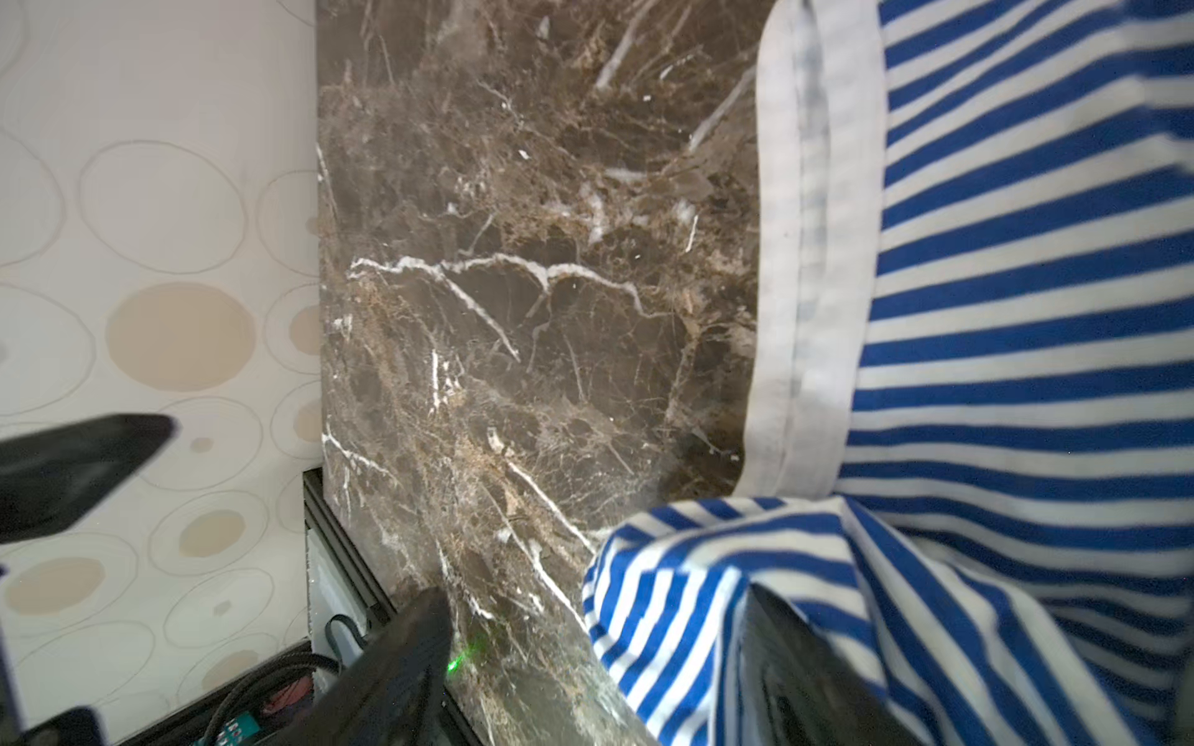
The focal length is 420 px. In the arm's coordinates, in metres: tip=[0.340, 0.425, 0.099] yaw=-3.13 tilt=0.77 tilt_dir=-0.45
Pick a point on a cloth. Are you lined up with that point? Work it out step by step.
Cloth: at (972, 386)
Where the gripper would land if lowered vertically: (662, 557)
Gap right in the picture ≈ 0.059 m
Gap up in the picture ≈ 0.049 m
Picture right, in the arm's axes = (cos(yaw), sin(yaw)) = (cos(-3.13), sin(-3.13)) = (-1.000, -0.012)
Picture up, in the arm's axes = (-sin(yaw), cos(yaw)) = (0.012, -1.000)
Move = gap right * picture right + gap up * picture up = 0.059 * (-1.000, -0.012) + 0.049 * (0.012, -1.000) = (-0.058, -0.050) m
New position = tip + move = (0.340, 0.425) + (-0.058, -0.050) = (0.282, 0.375) m
Length of the move = sqrt((-0.058)^2 + (-0.050)^2) = 0.077 m
Lined up (within 0.02 m)? 0.077 >= 0.02, so no
